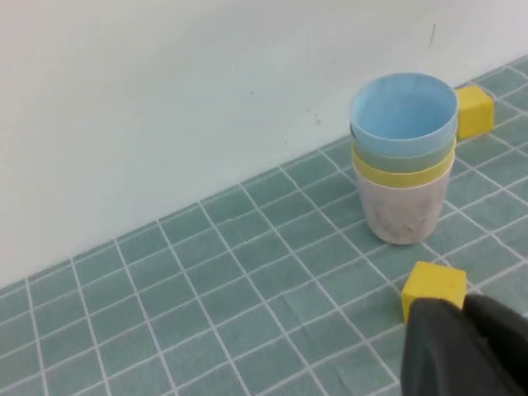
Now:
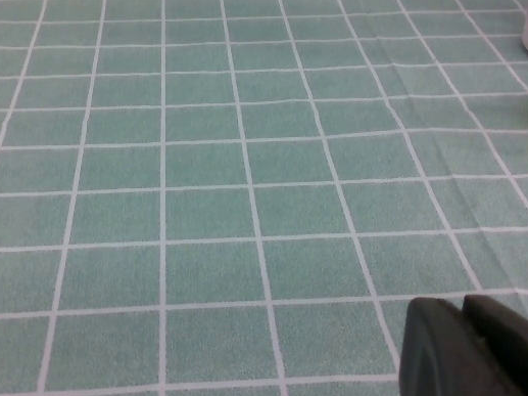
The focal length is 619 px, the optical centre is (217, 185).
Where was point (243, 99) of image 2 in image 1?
[178, 383]
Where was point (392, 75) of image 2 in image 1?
[283, 306]
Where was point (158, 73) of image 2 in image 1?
[101, 381]
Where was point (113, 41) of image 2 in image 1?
[55, 359]
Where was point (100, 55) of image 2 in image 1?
[48, 382]
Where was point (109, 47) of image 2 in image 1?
[53, 368]
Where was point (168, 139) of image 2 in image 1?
out of view
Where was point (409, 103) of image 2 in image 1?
[304, 333]
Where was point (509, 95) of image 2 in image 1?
[374, 292]
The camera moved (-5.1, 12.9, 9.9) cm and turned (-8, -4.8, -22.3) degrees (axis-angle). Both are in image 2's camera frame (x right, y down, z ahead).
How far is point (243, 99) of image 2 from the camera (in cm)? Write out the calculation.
Same point in image 1: (178, 383)
Lens distortion: small
Corrected for the turn = (178, 383) rotated by (8, 4.8, 22.3) degrees = (176, 274)
Disparity in y = 274 − 99 = 175 px
Pixels from centre = 274 − 185 = 89 px
Depth = (focal length × move down − pixels from centre × move ahead) / disparity = (619 × 12.9 − 89 × 9.9) / 175 = (7985.1 − 881.1) / 175 = 7104 / 175 = 40.6 cm
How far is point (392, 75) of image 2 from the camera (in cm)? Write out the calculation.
Same point in image 1: (283, 306)
Lens distortion: small
Corrected for the turn = (283, 306) rotated by (8, 4.8, 22.3) degrees = (299, 247)
Disparity in y = 247 − 75 = 172 px
Pixels from centre = 247 − 185 = 62 px
Depth = (focal length × move down − pixels from centre × move ahead) / disparity = (619 × 12.9 − 62 × 9.9) / 172 = (7985.1 − 613.8) / 172 = 7371.3 / 172 = 42.9 cm
